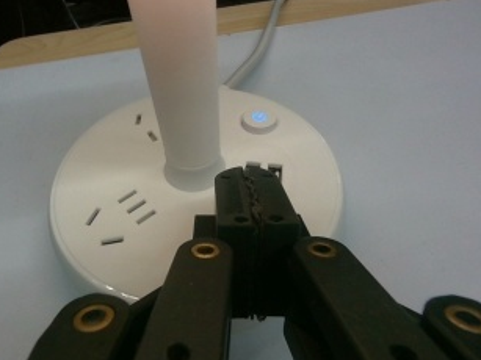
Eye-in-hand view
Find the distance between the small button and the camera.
15.3 cm
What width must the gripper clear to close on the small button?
1.5 cm
